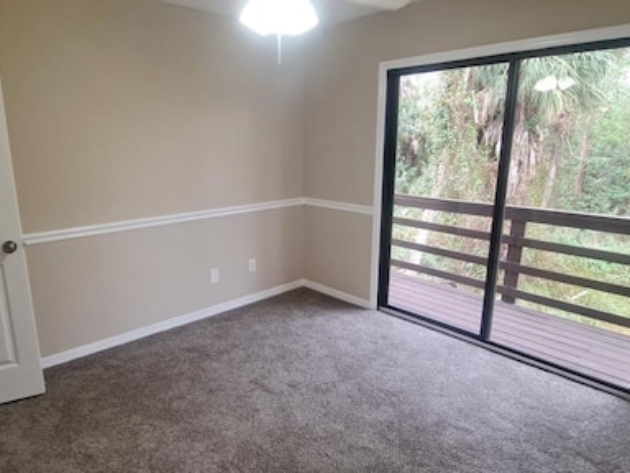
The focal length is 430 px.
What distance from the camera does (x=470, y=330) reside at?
331 centimetres

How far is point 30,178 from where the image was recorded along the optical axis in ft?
7.89

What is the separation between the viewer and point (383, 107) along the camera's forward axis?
335 cm

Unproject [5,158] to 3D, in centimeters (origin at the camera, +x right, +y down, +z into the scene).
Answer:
(-157, -40, 207)

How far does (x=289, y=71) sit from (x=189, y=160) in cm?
123

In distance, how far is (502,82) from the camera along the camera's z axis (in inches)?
115

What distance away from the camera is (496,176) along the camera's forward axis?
3049 millimetres

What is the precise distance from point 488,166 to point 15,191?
3136 mm

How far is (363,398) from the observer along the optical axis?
2483mm

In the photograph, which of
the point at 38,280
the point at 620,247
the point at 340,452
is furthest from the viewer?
the point at 620,247

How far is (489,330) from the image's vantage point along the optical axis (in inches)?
126

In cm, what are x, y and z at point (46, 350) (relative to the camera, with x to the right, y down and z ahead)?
(-173, 73, 264)

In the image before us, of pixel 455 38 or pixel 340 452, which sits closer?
pixel 340 452

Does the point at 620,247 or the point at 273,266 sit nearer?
the point at 620,247

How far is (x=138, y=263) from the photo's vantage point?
2994 millimetres

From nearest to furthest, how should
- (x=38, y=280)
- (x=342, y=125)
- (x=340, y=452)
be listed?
(x=340, y=452)
(x=38, y=280)
(x=342, y=125)

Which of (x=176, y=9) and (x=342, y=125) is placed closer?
(x=176, y=9)

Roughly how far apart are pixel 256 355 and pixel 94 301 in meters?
1.16

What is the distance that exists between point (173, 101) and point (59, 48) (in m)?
0.75

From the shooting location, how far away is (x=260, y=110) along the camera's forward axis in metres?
3.54

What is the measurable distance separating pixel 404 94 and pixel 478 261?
1.51 metres

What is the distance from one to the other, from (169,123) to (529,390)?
2.88 meters

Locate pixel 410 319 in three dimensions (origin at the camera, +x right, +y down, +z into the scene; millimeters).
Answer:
(771, 676, 3567)
